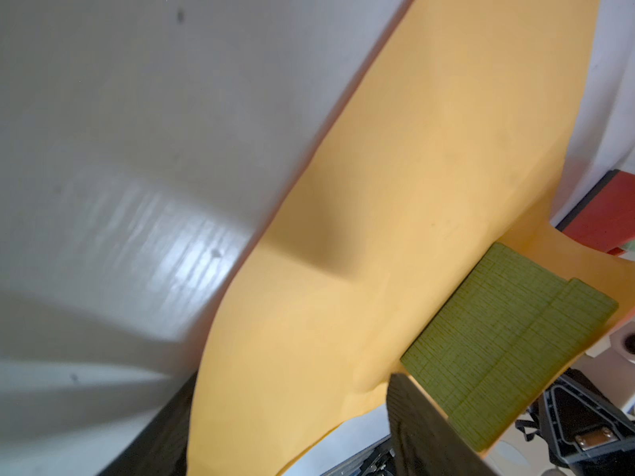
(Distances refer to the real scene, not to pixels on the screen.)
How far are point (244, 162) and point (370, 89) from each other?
0.037 meters

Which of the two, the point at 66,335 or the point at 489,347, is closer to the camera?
the point at 66,335

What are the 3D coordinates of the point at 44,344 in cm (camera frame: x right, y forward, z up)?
(-6.3, 5.7, -2.3)

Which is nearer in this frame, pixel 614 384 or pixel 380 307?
pixel 380 307

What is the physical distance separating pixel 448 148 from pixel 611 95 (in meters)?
0.203

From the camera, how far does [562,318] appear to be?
0.625 feet

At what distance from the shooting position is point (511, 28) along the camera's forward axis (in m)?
0.089

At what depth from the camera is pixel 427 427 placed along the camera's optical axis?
0.069 meters

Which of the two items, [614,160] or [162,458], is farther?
[614,160]

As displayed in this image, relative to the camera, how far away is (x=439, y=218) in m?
0.128

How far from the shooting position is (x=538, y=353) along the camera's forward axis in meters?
0.192

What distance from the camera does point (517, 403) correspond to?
189 mm

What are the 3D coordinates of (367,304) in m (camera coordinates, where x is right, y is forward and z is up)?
(0.024, 0.133, -0.031)

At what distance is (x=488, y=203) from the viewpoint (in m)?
0.164

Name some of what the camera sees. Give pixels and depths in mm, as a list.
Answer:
- green gift box (506, 330): 206 mm

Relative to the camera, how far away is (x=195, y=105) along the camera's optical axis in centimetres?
5.0

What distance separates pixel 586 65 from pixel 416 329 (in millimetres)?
178

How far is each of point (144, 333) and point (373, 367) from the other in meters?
0.170
